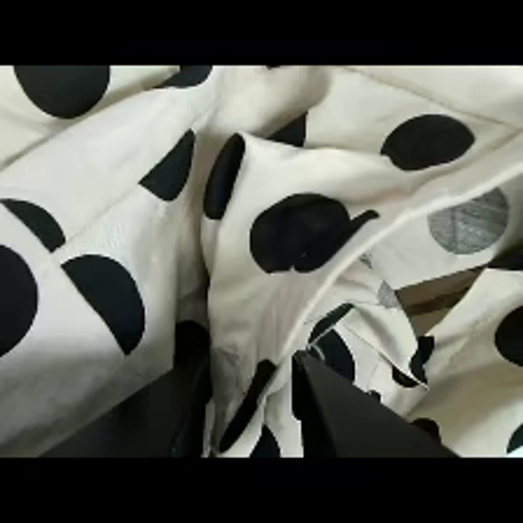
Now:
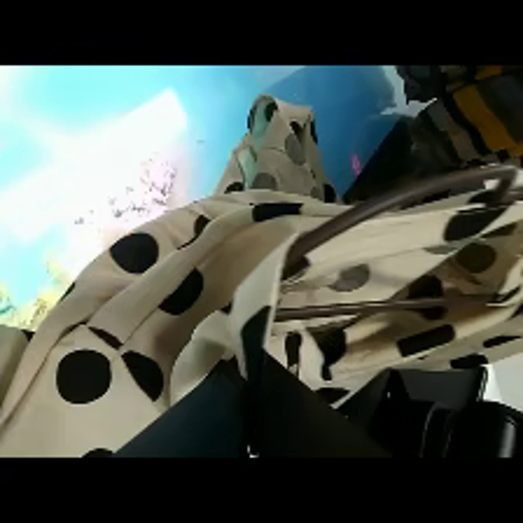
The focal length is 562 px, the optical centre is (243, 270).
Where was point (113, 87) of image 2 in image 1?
out of view
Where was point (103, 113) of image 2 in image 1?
out of view
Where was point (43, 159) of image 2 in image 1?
out of view
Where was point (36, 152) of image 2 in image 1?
out of view
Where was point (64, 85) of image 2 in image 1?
out of view
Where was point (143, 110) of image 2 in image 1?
out of view
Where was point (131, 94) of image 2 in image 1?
out of view
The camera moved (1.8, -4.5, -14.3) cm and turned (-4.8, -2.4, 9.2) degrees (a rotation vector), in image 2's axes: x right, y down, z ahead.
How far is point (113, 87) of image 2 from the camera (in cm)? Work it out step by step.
In image 1: out of view, so can't triangulate
Estimated depth ≈ 35.6 cm
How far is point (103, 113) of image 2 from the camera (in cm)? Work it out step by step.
In image 1: out of view, so can't triangulate
Estimated depth ≈ 35.1 cm
